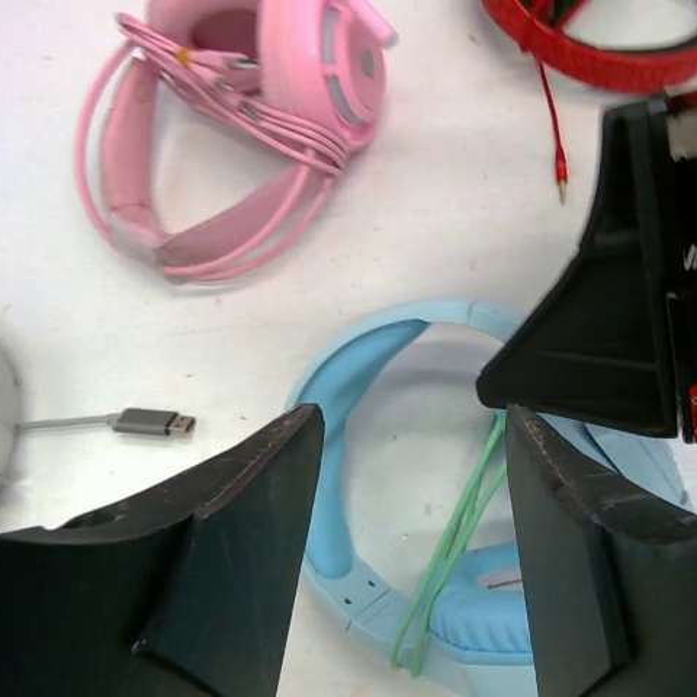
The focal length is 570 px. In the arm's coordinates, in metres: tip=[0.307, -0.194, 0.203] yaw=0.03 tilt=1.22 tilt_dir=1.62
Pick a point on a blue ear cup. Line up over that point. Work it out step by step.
Blue ear cup: at (479, 654)
Spot straight below the gripper: (442, 491)
Offset right in the picture: about 0.018 m
Offset up in the picture: about -0.070 m
Picture right, in the arm's axes = (cos(yaw), sin(yaw)) = (cos(0.03), sin(0.03)) = (1.000, 0.030)
Picture up, in the arm's axes = (-sin(yaw), cos(yaw)) = (-0.030, 1.000)
Move = offset right * picture right + offset up * picture up = 0.018 * (1.000, 0.030) + (-0.070) * (-0.030, 1.000) = (0.020, -0.069) m
New position = tip + move = (0.307, -0.194) + (0.020, -0.069) = (0.327, -0.263) m
Length of the move = sqrt(0.020^2 + (-0.069)^2) = 0.072 m
Lined up already (within 0.02 m)? 0.072 >= 0.02, so no
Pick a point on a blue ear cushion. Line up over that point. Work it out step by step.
Blue ear cushion: at (479, 623)
Spot straight below the gripper: (442, 491)
Offset right in the picture: about 0.018 m
Offset up in the picture: about -0.059 m
Picture right, in the arm's axes = (cos(yaw), sin(yaw)) = (cos(0.03), sin(0.03)) = (1.000, 0.030)
Picture up, in the arm's axes = (-sin(yaw), cos(yaw)) = (-0.030, 1.000)
Move = offset right * picture right + offset up * picture up = 0.018 * (1.000, 0.030) + (-0.059) * (-0.030, 1.000) = (0.020, -0.058) m
New position = tip + move = (0.307, -0.194) + (0.020, -0.058) = (0.327, -0.252) m
Length of the move = sqrt(0.020^2 + (-0.058)^2) = 0.061 m
Lined up already (within 0.02 m)? 0.061 >= 0.02, so no
